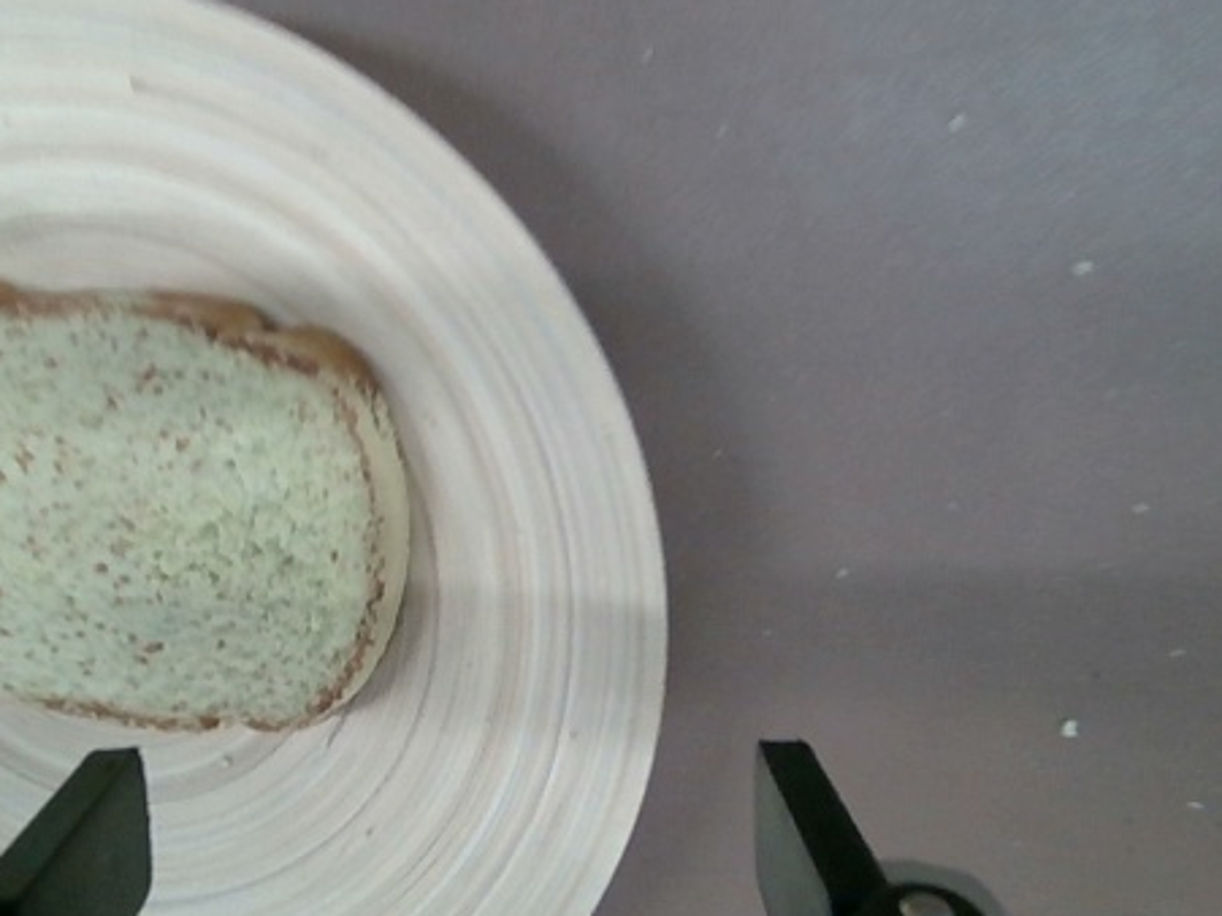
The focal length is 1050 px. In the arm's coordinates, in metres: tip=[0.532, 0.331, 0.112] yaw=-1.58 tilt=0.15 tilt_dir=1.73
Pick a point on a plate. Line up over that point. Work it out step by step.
Plate: pixel (391, 865)
Going straight down, the gripper lands at: (526, 586)
Gap right in the picture ≈ -0.037 m
Gap up in the picture ≈ -0.079 m
Picture right, in the arm's axes = (cos(yaw), sin(yaw)) = (cos(-1.58), sin(-1.58)) = (-0.009, -1.000)
Picture up, in the arm's axes = (-sin(yaw), cos(yaw)) = (1.000, -0.009)
Move = gap right * picture right + gap up * picture up = -0.037 * (-0.009, -1.000) + (-0.079) * (1.000, -0.009) = (-0.079, 0.038) m
New position = tip + move = (0.532, 0.331) + (-0.079, 0.038) = (0.453, 0.369) m
Length of the move = sqrt((-0.079)^2 + 0.038^2) = 0.088 m
Lined up before the move (within 0.02 m)? 0.088 >= 0.02, so no
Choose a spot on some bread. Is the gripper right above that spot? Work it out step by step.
Bread: pixel (131, 500)
Going straight down, the gripper lands at: (526, 586)
Gap right in the picture ≈ -0.097 m
Gap up in the picture ≈ 0.019 m
Picture right, in the arm's axes = (cos(yaw), sin(yaw)) = (cos(-1.58), sin(-1.58)) = (-0.009, -1.000)
Picture up, in the arm's axes = (-sin(yaw), cos(yaw)) = (1.000, -0.009)
Move = gap right * picture right + gap up * picture up = -0.097 * (-0.009, -1.000) + 0.019 * (1.000, -0.009) = (0.020, 0.097) m
New position = tip + move = (0.532, 0.331) + (0.020, 0.097) = (0.552, 0.428) m
Length of the move = sqrt(0.020^2 + 0.097^2) = 0.099 m
Lined up (within 0.02 m)? 0.099 >= 0.02, so no
